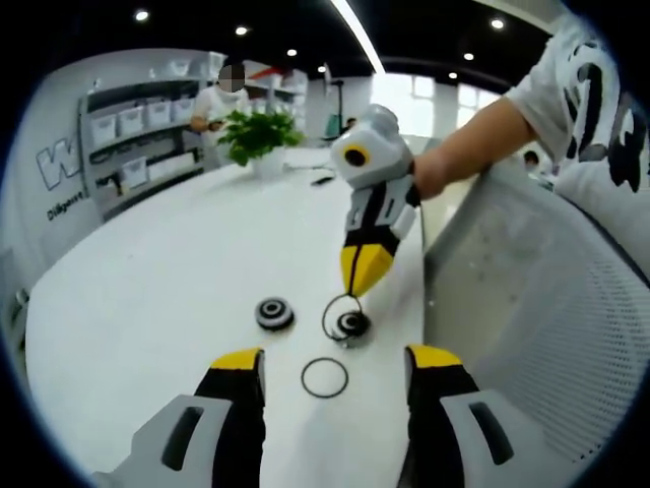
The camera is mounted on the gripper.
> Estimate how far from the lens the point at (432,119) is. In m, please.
~3.860 m
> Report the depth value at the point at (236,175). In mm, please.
~964 mm
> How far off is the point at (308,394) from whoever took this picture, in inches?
~6.3 in
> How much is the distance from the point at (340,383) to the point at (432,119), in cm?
~529.9 cm
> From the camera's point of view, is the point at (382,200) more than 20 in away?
no
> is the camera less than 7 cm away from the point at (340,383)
no
